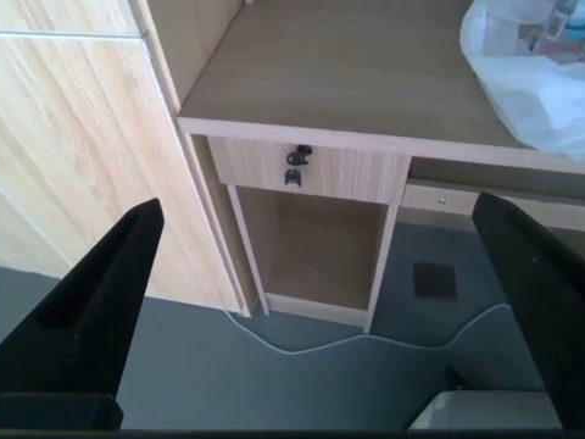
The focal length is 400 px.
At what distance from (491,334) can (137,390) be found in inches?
36.02

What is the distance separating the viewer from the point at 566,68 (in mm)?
429

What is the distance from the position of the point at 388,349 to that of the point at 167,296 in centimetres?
58.0

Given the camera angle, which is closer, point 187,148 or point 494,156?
point 494,156

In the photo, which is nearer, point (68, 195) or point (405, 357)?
point (68, 195)

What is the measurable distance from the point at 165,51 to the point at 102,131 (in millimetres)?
173

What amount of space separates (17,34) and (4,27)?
0.054ft

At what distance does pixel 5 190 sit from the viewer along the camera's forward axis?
77.0 centimetres

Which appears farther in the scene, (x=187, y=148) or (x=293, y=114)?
(x=187, y=148)

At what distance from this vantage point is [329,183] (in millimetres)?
605

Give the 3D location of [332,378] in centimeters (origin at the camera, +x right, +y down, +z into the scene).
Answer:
(10.0, 39.6, 99.0)

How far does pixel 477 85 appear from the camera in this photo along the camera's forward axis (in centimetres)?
55.4

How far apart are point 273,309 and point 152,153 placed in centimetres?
61.4

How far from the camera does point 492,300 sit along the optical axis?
1.093 metres

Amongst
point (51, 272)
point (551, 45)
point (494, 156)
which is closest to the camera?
point (494, 156)

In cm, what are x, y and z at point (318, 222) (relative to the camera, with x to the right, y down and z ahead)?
(7.6, 1.0, 112.6)

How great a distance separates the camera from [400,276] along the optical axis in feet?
3.775

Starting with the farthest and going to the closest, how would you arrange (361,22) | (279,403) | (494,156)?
(279,403)
(361,22)
(494,156)

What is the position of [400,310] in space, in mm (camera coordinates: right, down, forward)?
(294, 248, 1091)

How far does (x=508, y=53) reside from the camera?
0.559 meters

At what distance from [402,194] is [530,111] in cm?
19.5

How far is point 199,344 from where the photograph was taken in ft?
3.457

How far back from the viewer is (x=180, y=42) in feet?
1.730
